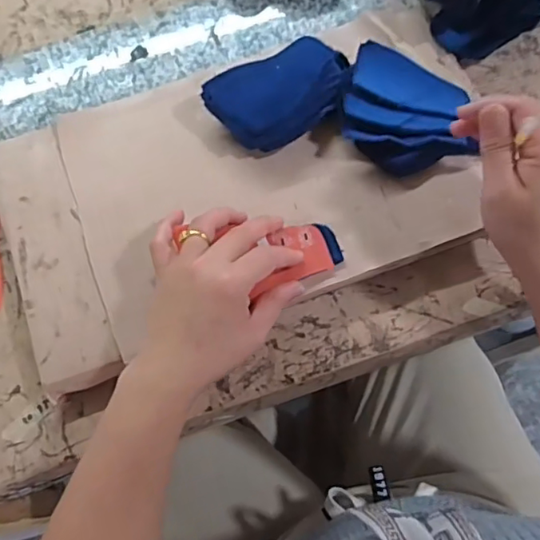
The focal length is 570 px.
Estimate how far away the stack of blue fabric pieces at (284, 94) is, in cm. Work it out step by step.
Edge pixels: (222, 124), (348, 61)
Actual span ≈ 11.4 cm
Span in pixels = √((348 − 222)² + (124 − 61)²) = 141 px
Distance from the camera = focal length × actual span ÷ span in pixels = 570 × 11.4 ÷ 141 = 46.1 cm
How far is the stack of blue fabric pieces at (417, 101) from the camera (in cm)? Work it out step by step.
Edge pixels: (341, 101), (470, 101)
Actual span ≈ 10.3 cm
Span in pixels = 470 − 341 = 129 px
Distance from the camera = focal length × actual span ÷ span in pixels = 570 × 10.3 ÷ 129 = 45.5 cm
